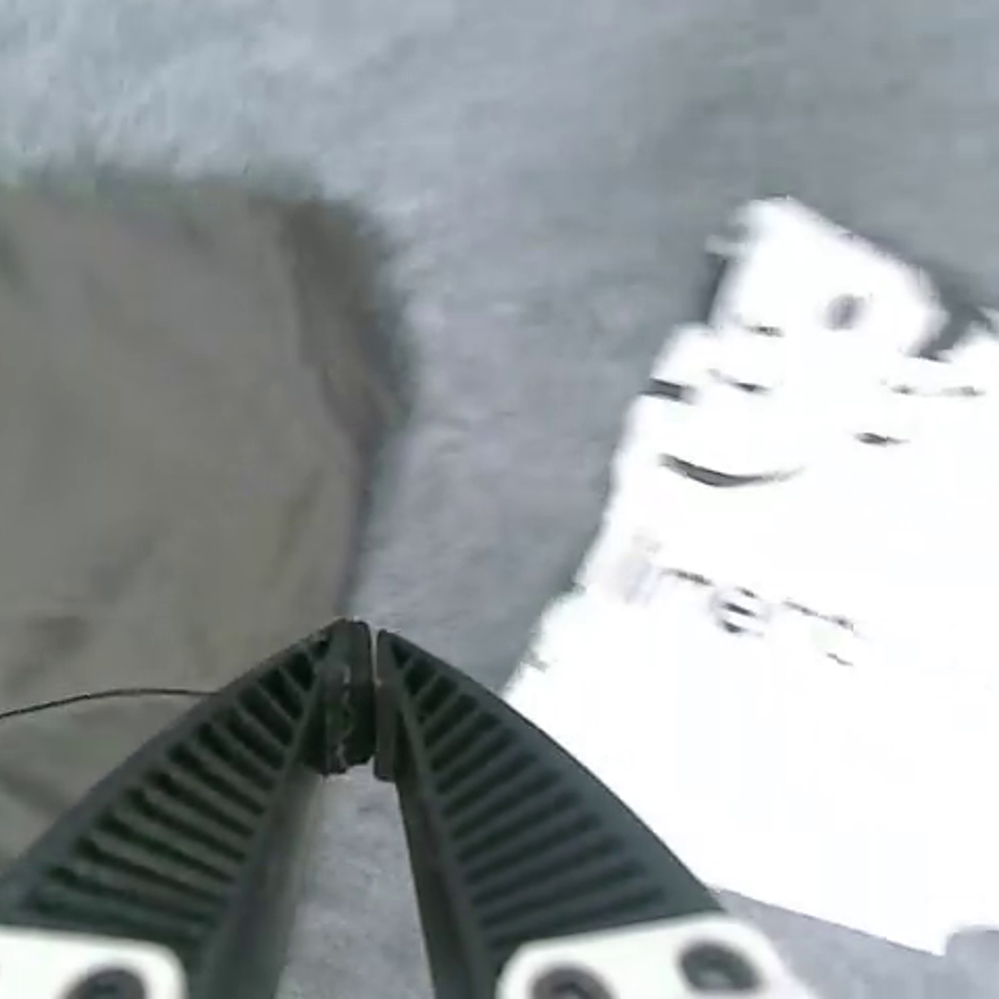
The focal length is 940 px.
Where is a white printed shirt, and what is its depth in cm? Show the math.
Pixel: (837, 625)
Endpoints: (730, 890), (984, 311)
Span in the image = sqrt((984 - 730)^2 + (890 - 311)^2) = 632 px
True span ≈ 16.4 cm
Depth = focal length * true span / span in the image = 940 * 16.4 / 632 = 24.4 cm
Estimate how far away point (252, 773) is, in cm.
10.4
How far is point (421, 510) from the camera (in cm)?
25.7
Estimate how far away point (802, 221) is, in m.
0.233
